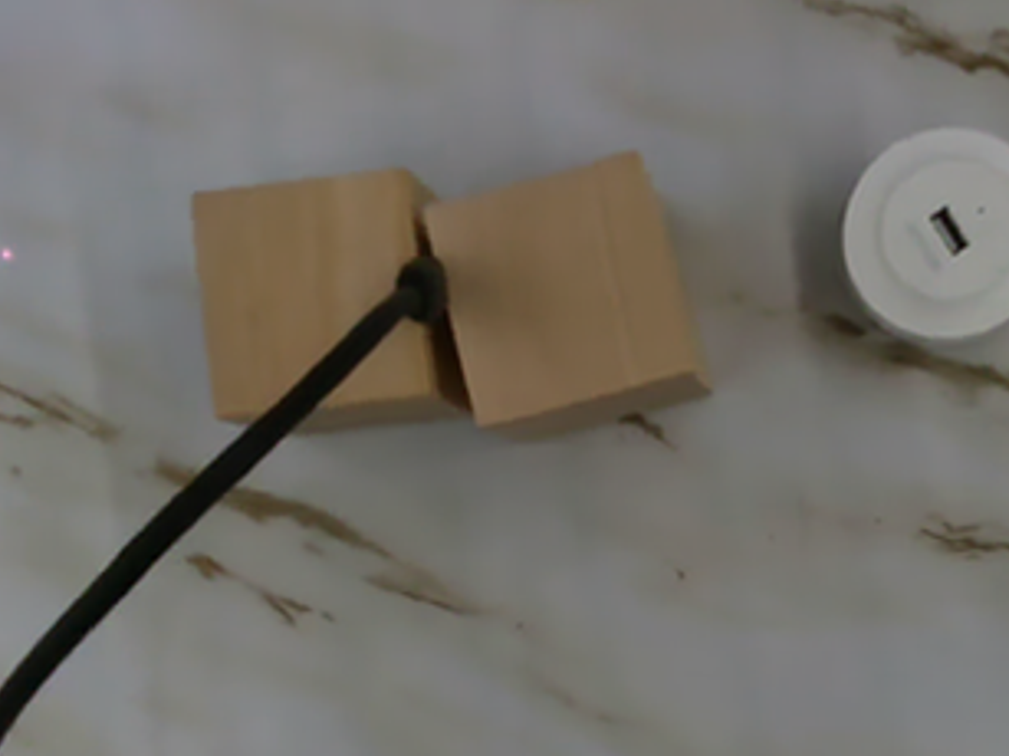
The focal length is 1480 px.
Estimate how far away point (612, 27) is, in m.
0.447
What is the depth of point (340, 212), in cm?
39.5
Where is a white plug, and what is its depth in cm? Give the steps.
Location: (948, 218)
Endpoints: (951, 129), (951, 340)
Span in pixels = 340 − 129 = 211 px
Actual span ≈ 5.9 cm
Distance from the camera = focal length × actual span / span in pixels = 1480 × 5.9 / 211 = 41.4 cm
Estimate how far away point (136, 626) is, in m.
0.464
